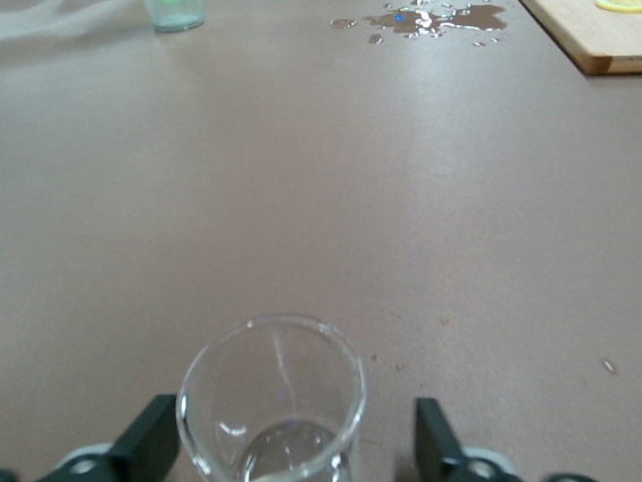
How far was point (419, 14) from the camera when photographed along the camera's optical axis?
0.55 metres

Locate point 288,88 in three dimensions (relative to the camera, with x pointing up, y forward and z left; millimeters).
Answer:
(138, 401, 30)

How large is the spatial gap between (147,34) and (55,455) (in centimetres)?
53.7

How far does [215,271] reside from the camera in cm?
22.8

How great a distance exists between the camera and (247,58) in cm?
46.8

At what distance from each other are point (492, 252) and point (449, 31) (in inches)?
14.30

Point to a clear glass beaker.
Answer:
(273, 420)

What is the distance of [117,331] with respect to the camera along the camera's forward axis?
20.3 centimetres

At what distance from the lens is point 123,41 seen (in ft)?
1.79

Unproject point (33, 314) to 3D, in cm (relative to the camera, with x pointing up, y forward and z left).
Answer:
(-3.6, 21.5, 14.0)

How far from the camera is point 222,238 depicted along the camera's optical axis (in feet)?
0.81

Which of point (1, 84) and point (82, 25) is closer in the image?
point (1, 84)

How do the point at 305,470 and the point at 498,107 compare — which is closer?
the point at 305,470

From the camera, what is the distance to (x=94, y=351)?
0.20 m

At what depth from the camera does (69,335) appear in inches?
8.00

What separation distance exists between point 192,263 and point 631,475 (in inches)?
8.08

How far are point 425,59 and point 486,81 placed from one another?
74 mm

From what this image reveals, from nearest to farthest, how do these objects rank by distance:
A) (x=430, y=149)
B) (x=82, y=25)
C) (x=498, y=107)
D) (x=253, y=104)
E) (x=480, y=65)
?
(x=430, y=149) → (x=498, y=107) → (x=253, y=104) → (x=480, y=65) → (x=82, y=25)
